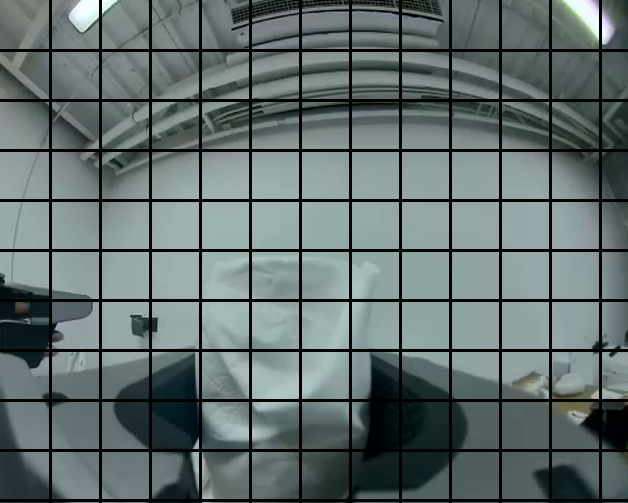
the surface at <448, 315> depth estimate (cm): 90.2
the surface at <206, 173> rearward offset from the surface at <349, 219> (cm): 19.5
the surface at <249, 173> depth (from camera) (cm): 123.6
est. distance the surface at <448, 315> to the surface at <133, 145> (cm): 262.1
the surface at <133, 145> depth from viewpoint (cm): 111.6
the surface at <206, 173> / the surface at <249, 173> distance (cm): 38.8
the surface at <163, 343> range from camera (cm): 91.9
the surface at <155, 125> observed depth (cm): 104.3
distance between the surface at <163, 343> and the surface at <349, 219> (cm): 139.6
